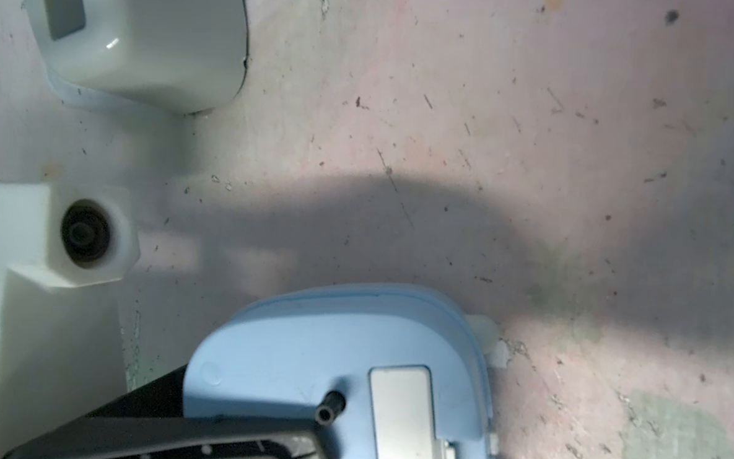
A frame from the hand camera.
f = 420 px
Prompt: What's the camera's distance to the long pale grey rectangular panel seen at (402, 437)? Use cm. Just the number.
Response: 11.2

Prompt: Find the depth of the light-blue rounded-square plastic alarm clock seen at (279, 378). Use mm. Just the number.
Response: 124

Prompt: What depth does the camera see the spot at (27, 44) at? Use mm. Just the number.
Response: 285

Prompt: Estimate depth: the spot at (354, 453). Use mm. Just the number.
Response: 117

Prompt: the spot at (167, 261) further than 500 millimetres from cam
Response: no

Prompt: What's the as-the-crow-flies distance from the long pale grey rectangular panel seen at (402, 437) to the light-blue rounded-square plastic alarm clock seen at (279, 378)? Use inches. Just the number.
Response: 1.5

